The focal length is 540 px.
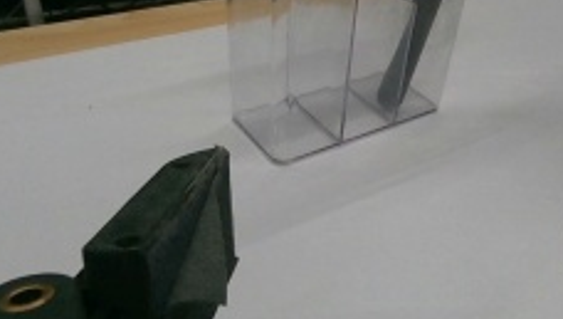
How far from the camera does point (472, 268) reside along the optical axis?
244 millimetres

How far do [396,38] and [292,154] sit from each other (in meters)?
0.086

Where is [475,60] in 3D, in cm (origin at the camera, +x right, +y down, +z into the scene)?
(15.5, -7.9, 41.4)

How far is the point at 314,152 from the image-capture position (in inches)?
12.18

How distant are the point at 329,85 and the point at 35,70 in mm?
208

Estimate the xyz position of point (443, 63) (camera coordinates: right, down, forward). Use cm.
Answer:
(10.0, -6.0, 32.3)

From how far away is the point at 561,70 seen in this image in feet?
1.342

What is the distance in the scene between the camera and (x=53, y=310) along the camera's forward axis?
0.066 meters

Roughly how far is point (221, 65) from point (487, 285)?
0.795ft

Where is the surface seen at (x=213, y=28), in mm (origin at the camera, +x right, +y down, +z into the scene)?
(-53, -106, 444)

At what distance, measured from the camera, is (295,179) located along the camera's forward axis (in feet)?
0.958

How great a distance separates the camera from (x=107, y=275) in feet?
0.227

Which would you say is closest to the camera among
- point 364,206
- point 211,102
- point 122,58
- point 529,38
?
point 364,206

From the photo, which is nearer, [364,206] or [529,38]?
[364,206]

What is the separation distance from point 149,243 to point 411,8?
0.247m

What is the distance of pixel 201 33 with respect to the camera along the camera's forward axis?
0.437 metres

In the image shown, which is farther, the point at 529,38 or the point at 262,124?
the point at 529,38

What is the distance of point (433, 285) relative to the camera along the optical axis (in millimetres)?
236

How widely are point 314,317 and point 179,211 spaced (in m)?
0.158

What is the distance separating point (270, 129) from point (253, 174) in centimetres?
2.6

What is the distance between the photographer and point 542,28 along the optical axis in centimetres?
47.2

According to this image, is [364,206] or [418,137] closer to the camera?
[364,206]

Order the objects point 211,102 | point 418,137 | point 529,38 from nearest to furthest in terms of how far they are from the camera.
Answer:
point 418,137 → point 211,102 → point 529,38
